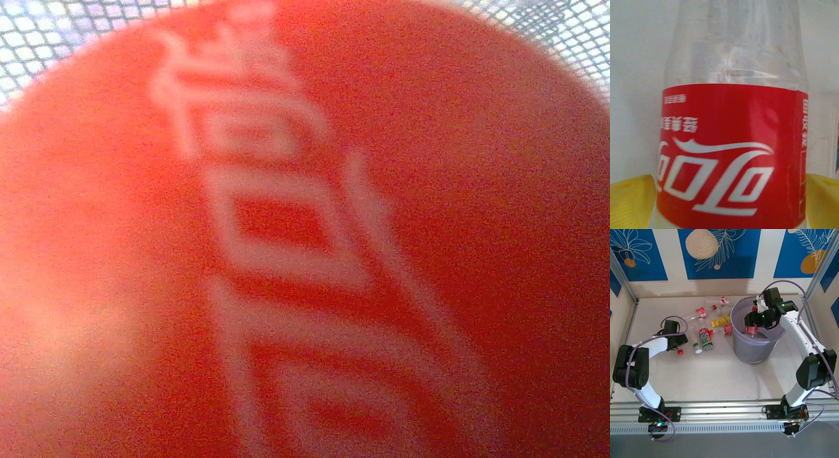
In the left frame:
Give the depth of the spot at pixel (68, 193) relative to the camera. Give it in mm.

86mm

